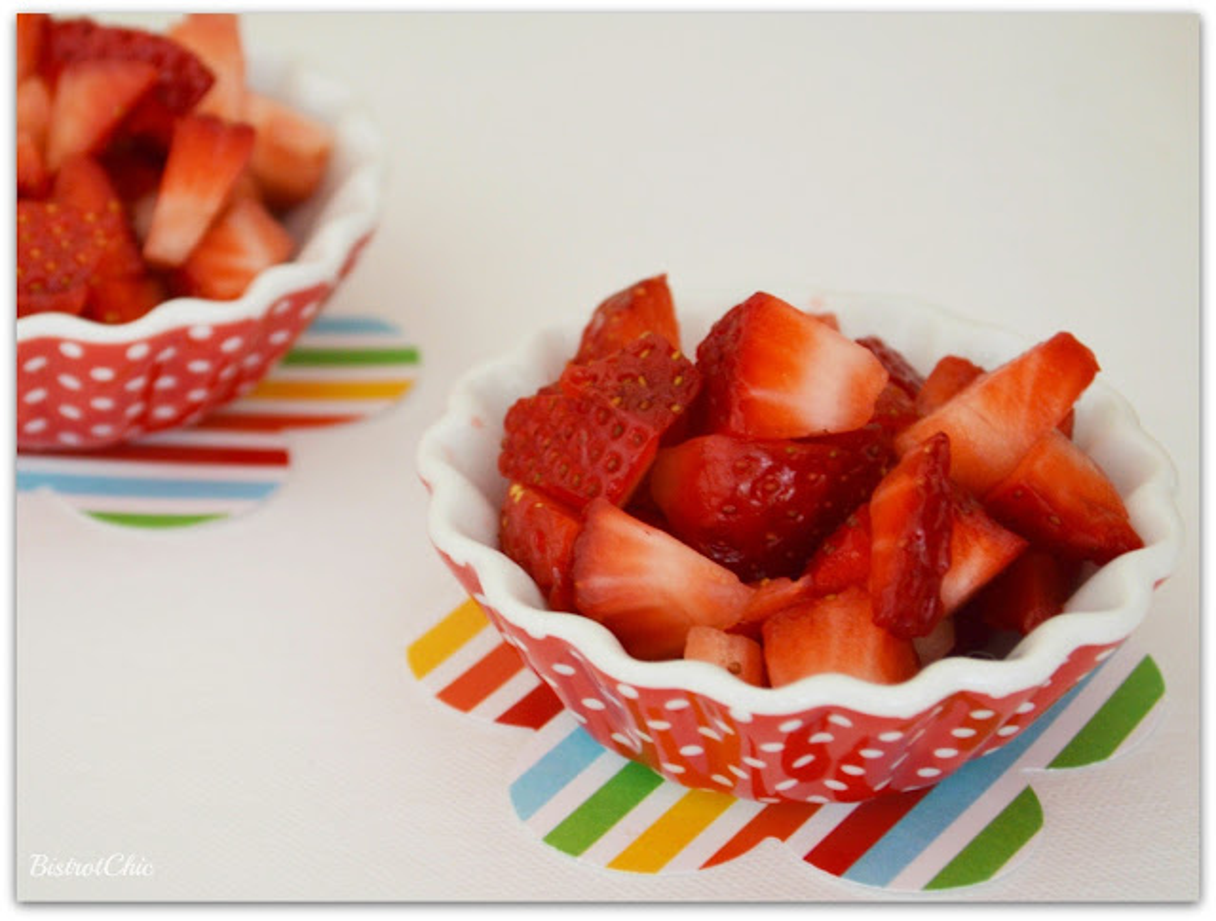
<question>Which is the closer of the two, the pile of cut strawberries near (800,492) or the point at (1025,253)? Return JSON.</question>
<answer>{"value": "pile of cut strawberries near (800,492)"}</answer>
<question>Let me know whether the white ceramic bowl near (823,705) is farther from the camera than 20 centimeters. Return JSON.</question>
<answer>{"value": true}</answer>
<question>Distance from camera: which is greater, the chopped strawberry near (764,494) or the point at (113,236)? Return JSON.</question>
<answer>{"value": "point at (113,236)"}</answer>
